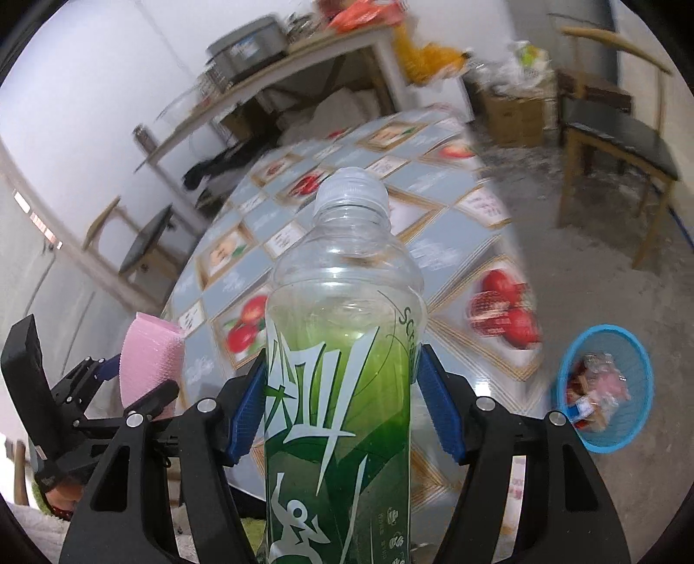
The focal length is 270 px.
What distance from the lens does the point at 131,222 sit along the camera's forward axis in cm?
123.2

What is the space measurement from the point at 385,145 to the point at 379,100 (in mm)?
933

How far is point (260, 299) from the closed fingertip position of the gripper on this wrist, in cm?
24.7

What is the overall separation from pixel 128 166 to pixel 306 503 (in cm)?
183.8

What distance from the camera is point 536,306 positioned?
0.621 metres

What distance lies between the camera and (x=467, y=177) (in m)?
0.324

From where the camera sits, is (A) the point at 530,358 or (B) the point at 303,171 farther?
(B) the point at 303,171

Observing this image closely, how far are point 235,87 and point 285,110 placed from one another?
3.669 feet

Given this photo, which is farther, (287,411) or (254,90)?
(254,90)

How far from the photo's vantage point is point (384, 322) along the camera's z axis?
9.5 centimetres

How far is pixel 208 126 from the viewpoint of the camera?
1.283 m

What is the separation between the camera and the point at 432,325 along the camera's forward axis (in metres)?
0.229

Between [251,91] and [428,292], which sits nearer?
[428,292]

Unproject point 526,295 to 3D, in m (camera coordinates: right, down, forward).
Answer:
(0.176, 0.008, 0.214)

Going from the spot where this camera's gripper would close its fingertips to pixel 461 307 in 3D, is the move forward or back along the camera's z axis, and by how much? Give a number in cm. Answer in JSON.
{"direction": "forward", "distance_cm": 9.6}

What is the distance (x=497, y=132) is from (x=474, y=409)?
1.452 m

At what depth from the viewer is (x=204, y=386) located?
0.295m

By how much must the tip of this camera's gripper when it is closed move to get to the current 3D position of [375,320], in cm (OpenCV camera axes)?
(1.0, -2.4, -3.5)

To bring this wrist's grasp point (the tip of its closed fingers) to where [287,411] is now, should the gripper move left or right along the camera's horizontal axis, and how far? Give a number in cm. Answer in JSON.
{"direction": "left", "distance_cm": 2.1}

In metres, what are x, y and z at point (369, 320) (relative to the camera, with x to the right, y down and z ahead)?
(0.009, 0.012, 0.093)

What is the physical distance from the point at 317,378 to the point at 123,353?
0.747ft

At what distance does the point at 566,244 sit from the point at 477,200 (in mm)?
696

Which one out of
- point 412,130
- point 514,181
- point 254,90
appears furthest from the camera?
point 514,181

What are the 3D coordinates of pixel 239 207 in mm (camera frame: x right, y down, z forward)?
(-242, -184, 565)

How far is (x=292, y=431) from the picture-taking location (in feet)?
0.266

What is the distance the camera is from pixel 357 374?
87 mm

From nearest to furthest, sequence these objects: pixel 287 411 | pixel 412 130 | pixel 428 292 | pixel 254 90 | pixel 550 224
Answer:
pixel 287 411 < pixel 428 292 < pixel 412 130 < pixel 254 90 < pixel 550 224
